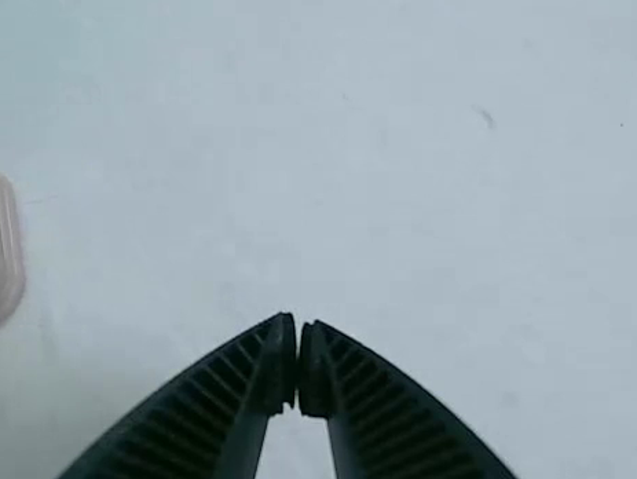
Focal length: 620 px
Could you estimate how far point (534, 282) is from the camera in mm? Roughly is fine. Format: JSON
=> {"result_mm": 240}
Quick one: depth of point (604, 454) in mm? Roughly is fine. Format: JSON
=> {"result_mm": 217}
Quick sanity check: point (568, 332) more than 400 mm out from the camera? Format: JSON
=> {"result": false}
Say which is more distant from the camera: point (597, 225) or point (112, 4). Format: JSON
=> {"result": "point (112, 4)"}
